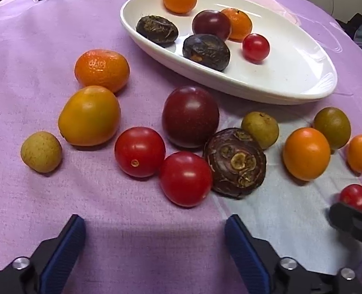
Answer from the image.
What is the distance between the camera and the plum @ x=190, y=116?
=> approximately 0.13 metres
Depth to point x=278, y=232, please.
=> approximately 0.13 metres
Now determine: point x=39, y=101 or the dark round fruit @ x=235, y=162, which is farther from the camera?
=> point x=39, y=101
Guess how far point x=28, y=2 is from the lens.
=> approximately 0.30 metres
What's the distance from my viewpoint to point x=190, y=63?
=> approximately 0.15 metres
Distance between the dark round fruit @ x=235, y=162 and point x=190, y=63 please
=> approximately 0.07 metres
